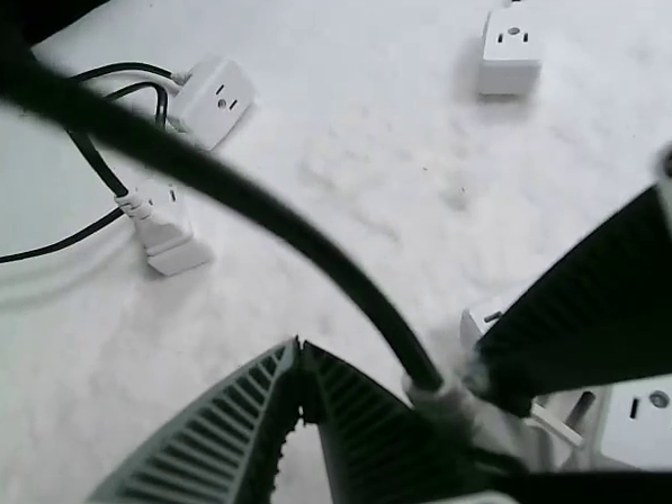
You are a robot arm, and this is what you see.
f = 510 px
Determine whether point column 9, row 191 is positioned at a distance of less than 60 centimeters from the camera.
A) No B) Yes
B)
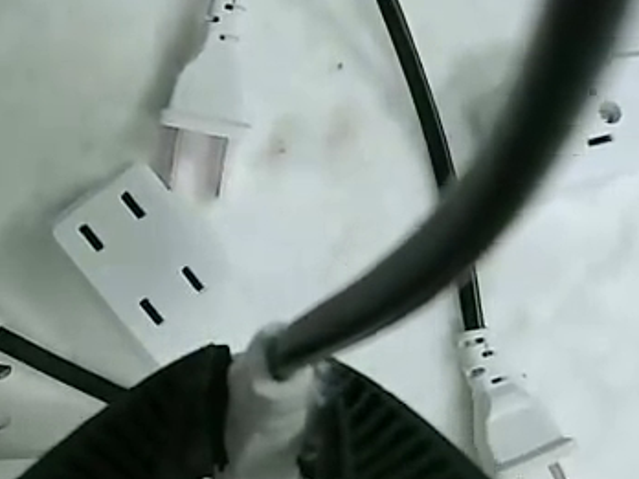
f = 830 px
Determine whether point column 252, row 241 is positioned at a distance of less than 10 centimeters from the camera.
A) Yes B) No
B)
